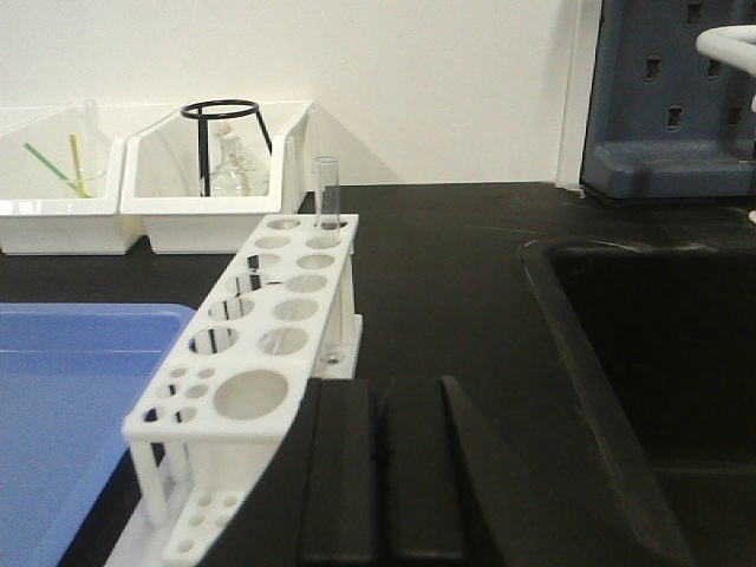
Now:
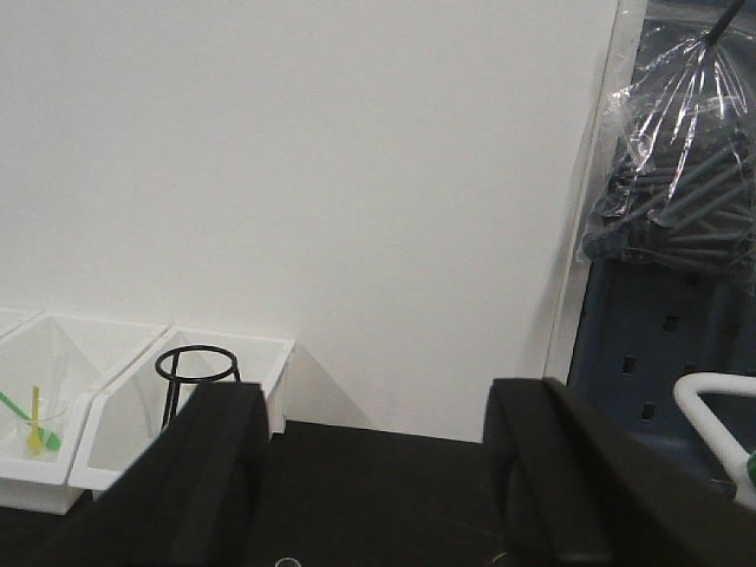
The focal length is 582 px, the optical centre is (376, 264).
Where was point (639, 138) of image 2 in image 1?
out of view
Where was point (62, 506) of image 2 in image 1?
[119, 244]
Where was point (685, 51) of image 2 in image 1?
out of view
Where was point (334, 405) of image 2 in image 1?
[362, 165]
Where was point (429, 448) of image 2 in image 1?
[458, 190]
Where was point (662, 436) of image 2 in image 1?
[689, 141]
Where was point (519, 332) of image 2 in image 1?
[538, 56]
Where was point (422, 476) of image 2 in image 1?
[453, 207]
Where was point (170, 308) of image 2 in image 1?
[187, 84]
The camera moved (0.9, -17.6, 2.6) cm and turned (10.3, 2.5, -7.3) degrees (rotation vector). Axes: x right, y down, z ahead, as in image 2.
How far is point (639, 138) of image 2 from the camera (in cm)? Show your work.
Match in image 1: out of view, so can't triangulate
Depth ≈ 58.0 cm
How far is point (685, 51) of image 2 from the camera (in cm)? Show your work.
Match in image 1: out of view, so can't triangulate
Depth ≈ 58.3 cm
